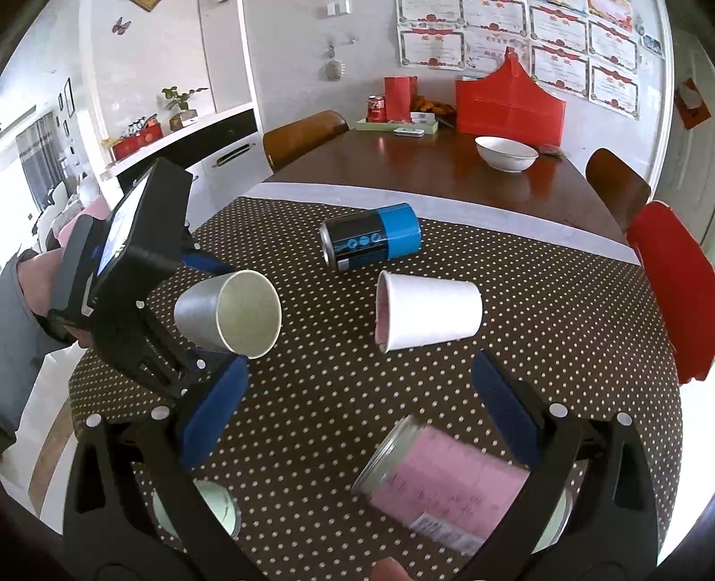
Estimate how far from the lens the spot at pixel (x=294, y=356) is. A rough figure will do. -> I'd say 26 centimeters.
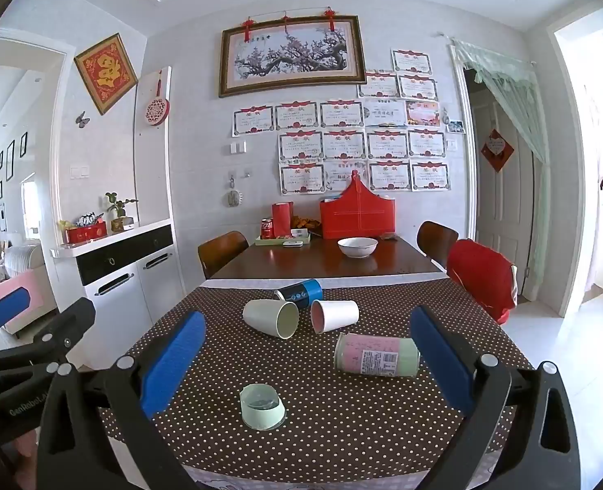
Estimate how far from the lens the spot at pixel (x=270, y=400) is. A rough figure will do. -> I'd say 30 centimeters.
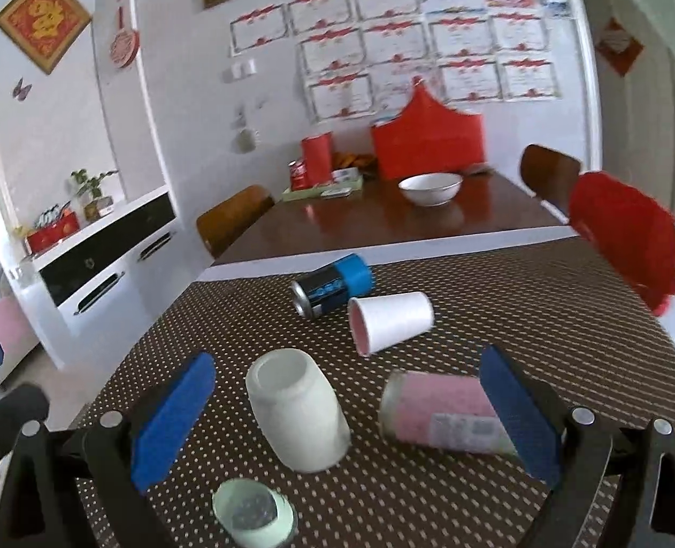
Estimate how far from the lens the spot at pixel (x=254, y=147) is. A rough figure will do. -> I'd say 143 centimeters.
